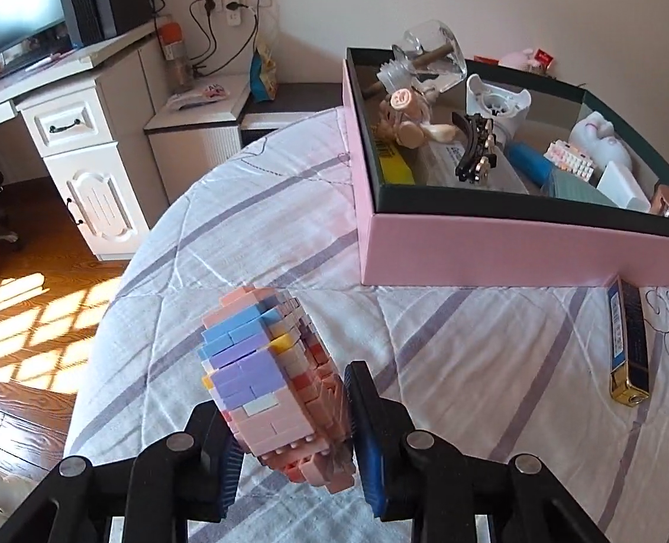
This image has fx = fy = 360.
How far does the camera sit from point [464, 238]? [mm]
about 157 mm
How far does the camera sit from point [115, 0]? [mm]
about 665 mm
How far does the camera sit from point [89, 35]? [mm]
about 697 mm
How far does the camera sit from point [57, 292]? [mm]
about 1024 mm
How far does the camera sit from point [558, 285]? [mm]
about 181 mm
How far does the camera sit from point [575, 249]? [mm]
about 161 mm
